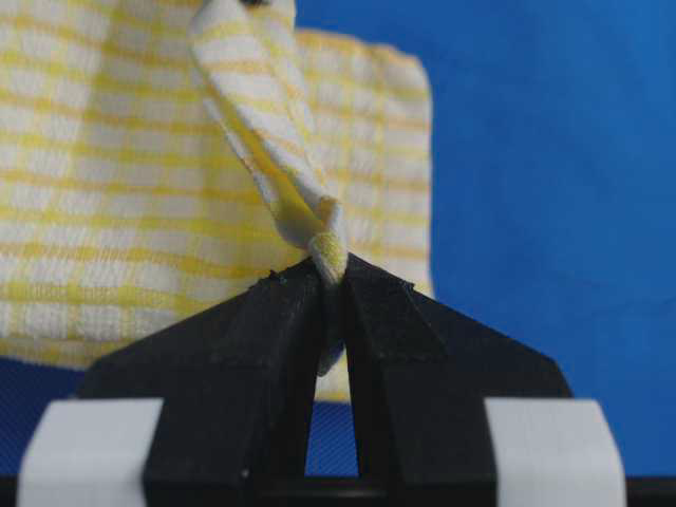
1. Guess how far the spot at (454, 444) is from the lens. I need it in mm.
about 66 mm
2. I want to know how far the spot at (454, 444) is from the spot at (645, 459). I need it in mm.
about 201 mm
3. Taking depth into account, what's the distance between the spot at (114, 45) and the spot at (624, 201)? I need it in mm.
about 206 mm
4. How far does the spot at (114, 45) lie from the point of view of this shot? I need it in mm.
about 230 mm
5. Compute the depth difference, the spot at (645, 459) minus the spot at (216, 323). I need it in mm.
about 137 mm
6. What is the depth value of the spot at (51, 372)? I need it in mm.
about 196 mm
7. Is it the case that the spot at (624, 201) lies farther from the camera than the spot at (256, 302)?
yes
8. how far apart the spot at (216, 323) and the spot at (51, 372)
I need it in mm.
about 121 mm
